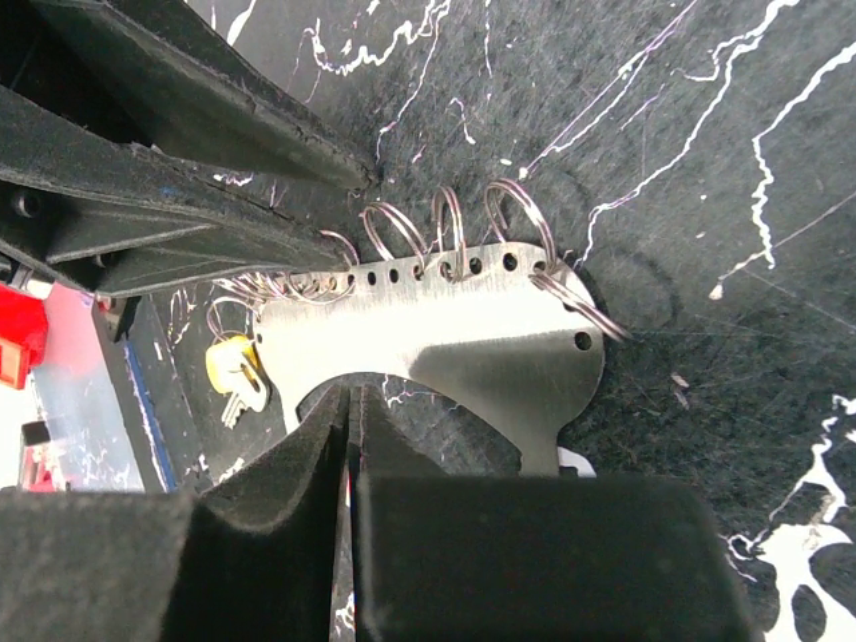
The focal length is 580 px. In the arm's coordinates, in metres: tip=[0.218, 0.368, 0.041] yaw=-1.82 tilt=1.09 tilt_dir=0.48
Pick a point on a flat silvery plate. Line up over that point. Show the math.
Flat silvery plate: pixel (455, 323)
Going straight down, the gripper lands at: (418, 380)
Gap right in the picture: about 0.015 m
Gap up in the picture: about 0.018 m
Picture right, in the arm's axes = (cos(yaw), sin(yaw)) = (cos(-1.82), sin(-1.82)) = (-0.247, -0.969)
Picture up, in the arm's axes = (-sin(yaw), cos(yaw)) = (0.969, -0.247)
Move = gap right * picture right + gap up * picture up = 0.015 * (-0.247, -0.969) + 0.018 * (0.969, -0.247) = (0.014, -0.019) m
Goal = tip + move = (0.218, 0.368) + (0.014, -0.019) = (0.232, 0.349) m
Distance to move = sqrt(0.014^2 + (-0.019)^2) = 0.024 m
Lined up already (within 0.02 m)? 0.024 >= 0.02, so no
